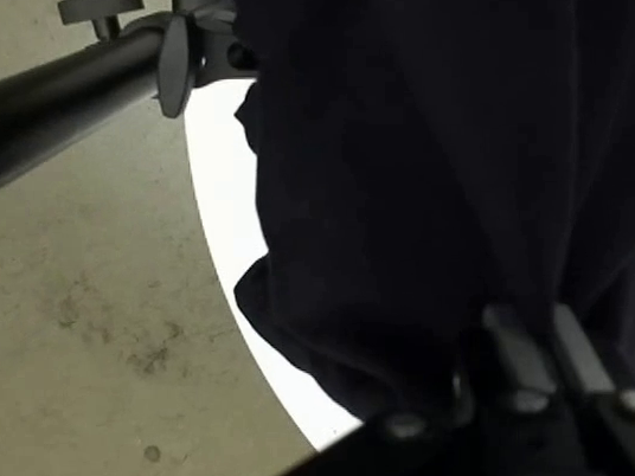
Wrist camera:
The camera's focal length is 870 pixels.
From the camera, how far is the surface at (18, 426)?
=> 163cm
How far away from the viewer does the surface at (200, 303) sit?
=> 148cm
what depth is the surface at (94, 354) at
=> 155cm
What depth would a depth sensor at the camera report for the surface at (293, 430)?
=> 155cm
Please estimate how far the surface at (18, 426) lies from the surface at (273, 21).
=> 157cm
